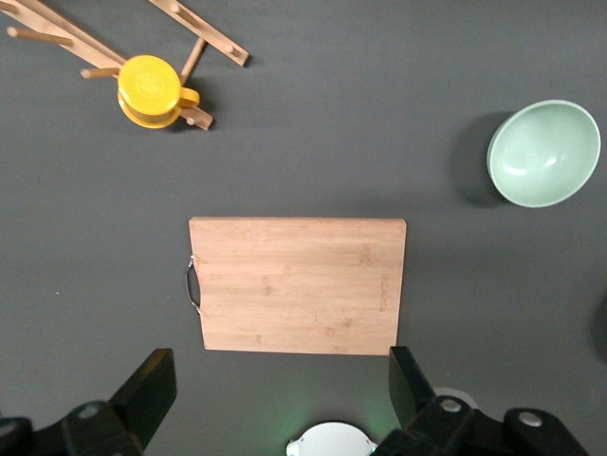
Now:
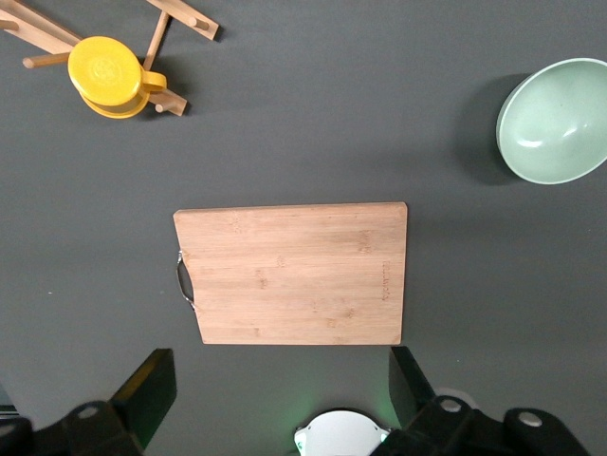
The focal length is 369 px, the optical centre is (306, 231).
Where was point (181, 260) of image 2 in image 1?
[192, 265]
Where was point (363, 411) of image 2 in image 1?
[355, 424]
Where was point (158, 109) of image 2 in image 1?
[190, 122]
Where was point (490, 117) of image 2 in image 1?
[482, 147]
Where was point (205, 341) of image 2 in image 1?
[207, 346]
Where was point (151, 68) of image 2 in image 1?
[184, 86]
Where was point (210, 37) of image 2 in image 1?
[240, 63]
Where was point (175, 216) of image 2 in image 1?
[191, 222]
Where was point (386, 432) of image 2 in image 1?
[377, 445]
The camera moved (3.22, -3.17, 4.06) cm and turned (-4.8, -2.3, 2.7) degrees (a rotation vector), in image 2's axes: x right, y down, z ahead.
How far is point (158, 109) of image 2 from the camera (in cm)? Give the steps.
Match in image 1: (190, 122)
Lens distortion: small
Without the rotation = (190, 122) rotated by (4.8, 2.3, -2.7) degrees = (197, 94)
Shift in x = 197 - 158 = 39 px
Pixels from centre = 197 - 306 = -109 px
Depth = (focal length · move right - pixels from centre · move ahead) / shift = (369 · 3.22 - (-109) · 4.06) / 39 = (1188.18 - (-442.54)) / 39 = 1630.72 / 39 = 41.8 cm
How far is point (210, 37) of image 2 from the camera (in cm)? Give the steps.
Match in image 1: (240, 63)
Lens distortion: small
Without the rotation = (240, 63) rotated by (4.8, 2.3, -2.7) degrees = (244, 29)
Shift in x = 244 - 210 = 34 px
Pixels from centre = 244 - 306 = -62 px
Depth = (focal length · move right - pixels from centre · move ahead) / shift = (369 · 3.22 - (-62) · 4.06) / 34 = (1188.18 - (-251.72)) / 34 = 1439.9 / 34 = 42.4 cm
